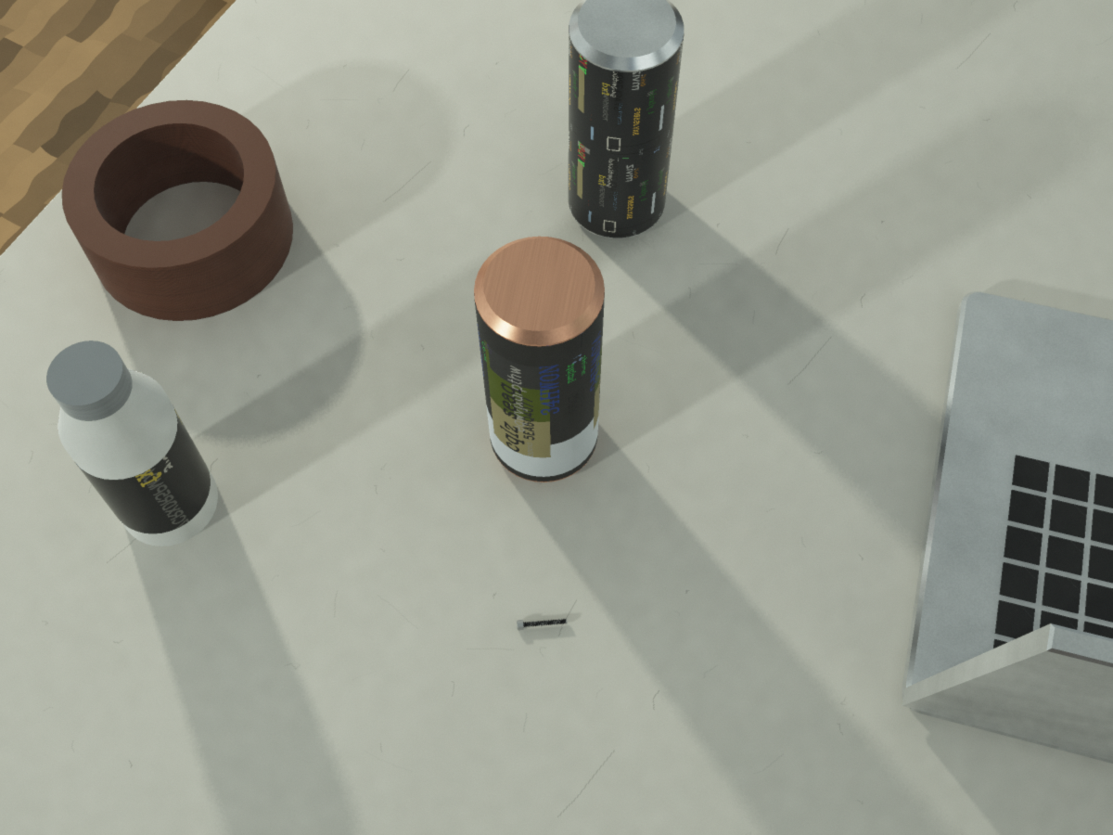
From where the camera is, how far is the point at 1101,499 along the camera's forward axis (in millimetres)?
595

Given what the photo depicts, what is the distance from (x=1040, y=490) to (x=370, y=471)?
1.050 ft

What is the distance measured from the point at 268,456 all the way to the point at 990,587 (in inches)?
13.67

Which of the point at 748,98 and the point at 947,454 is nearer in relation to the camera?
the point at 947,454

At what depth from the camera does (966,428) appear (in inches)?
24.20

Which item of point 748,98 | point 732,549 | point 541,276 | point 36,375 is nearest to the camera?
point 541,276

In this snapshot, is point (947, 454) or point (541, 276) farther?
point (947, 454)

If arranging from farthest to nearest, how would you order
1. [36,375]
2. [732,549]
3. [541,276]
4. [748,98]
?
[748,98] → [36,375] → [732,549] → [541,276]

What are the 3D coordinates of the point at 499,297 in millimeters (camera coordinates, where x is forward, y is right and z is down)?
(506, -23, -48)

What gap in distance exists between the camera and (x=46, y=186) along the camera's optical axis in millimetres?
1746

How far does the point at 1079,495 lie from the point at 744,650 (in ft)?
0.579

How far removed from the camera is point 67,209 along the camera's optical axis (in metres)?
0.636

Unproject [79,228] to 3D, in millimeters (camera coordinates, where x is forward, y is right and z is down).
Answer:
(630, -238, -94)

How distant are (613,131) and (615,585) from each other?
8.49 inches

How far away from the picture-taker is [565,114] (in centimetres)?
72.7

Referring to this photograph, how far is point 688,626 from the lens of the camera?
58.0 centimetres

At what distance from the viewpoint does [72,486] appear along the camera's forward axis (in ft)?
2.021

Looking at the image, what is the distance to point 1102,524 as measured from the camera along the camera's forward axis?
1.933 feet

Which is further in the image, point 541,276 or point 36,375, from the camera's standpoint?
point 36,375

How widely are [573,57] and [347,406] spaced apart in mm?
203

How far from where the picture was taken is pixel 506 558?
59.7cm

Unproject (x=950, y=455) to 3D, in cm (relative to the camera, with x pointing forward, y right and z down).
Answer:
(60.8, 18.9, 1.8)

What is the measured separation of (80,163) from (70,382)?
0.196m
